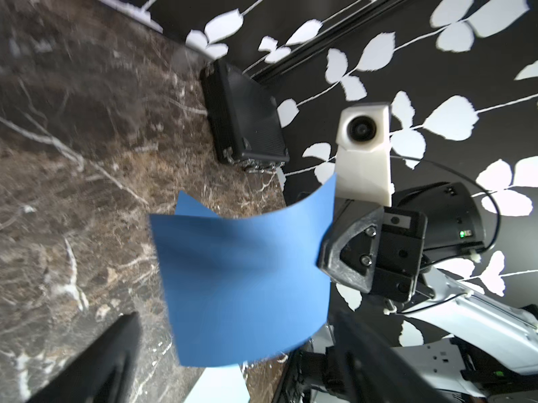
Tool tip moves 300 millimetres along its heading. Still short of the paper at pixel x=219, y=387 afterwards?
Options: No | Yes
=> No
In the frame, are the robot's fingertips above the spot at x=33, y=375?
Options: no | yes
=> yes
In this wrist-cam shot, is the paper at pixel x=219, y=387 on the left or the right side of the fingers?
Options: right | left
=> left
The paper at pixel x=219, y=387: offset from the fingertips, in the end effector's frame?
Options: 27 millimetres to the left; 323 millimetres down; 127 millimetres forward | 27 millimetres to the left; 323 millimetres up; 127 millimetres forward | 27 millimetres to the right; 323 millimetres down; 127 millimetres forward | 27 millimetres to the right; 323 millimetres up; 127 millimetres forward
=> 27 millimetres to the left; 323 millimetres down; 127 millimetres forward
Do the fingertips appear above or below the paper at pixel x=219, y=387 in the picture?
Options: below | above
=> above
